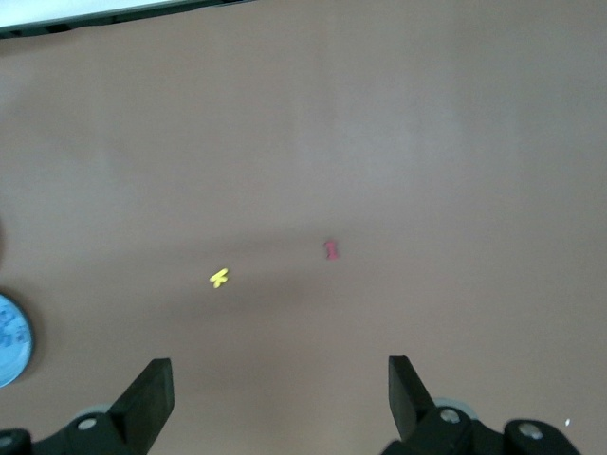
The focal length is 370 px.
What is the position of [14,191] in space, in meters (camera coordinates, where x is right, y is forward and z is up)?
(-0.502, 0.628, 0.064)

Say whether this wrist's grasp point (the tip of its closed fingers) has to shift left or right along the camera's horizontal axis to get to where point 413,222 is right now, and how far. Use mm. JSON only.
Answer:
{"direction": "right", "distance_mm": 190}

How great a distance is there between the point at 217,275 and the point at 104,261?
0.660ft

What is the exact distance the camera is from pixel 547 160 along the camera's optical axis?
590 millimetres

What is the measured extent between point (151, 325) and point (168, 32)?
1.625 feet

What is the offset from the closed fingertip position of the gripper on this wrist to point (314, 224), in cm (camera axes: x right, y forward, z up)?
(2.5, 45.2, 6.8)

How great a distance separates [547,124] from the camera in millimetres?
582

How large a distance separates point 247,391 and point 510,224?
0.541 m

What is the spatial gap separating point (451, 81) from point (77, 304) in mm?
742

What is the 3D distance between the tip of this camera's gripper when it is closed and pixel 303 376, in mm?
528

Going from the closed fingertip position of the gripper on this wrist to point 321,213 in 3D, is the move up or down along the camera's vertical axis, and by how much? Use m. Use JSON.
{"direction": "up", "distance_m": 0.085}

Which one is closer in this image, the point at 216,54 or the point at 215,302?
the point at 216,54

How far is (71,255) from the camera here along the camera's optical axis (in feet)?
2.093

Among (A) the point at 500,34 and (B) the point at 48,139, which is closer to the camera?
(A) the point at 500,34

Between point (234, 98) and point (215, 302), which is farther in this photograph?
point (215, 302)

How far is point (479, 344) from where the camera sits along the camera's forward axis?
2.084ft

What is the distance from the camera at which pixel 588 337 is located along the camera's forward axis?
24.60 inches

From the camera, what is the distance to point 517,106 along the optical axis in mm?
580

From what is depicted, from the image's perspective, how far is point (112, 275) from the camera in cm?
63.9

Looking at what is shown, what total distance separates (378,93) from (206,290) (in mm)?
438

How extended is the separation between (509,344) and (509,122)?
0.376 metres

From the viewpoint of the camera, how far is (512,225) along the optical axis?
23.88 inches

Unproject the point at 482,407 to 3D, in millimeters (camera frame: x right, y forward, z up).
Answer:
(315, 649, -318)

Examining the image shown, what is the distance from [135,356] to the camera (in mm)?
657

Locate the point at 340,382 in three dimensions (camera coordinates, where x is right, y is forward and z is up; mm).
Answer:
(61, 650, -273)
